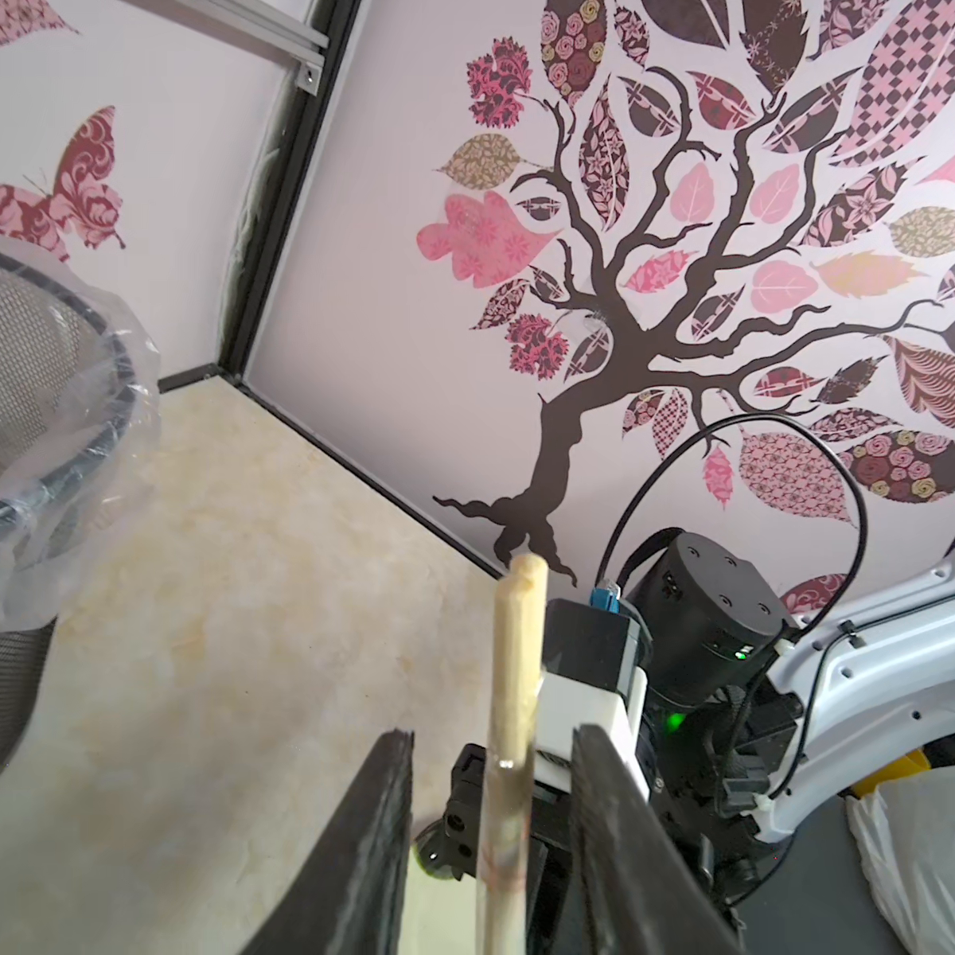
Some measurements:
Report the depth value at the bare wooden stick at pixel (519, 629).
9 cm.

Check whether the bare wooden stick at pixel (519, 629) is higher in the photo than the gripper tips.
Yes.

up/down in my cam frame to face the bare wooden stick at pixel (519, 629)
Up.

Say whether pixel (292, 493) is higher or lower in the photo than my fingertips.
Higher.

